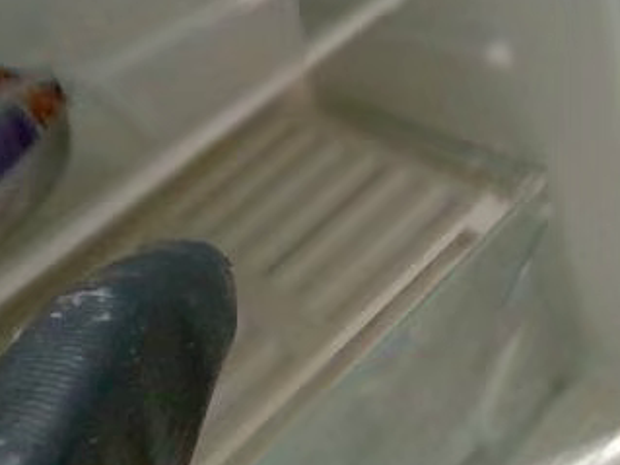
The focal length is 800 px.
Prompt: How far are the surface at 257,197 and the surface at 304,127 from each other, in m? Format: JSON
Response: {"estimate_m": 0.082}

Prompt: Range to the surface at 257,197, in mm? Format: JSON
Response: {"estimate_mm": 576}

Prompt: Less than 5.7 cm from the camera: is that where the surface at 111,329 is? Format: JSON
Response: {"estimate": false}

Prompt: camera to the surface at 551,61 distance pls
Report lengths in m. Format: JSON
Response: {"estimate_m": 0.444}

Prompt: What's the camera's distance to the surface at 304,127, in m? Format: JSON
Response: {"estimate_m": 0.626}

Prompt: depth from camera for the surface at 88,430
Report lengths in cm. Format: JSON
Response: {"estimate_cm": 6.7}

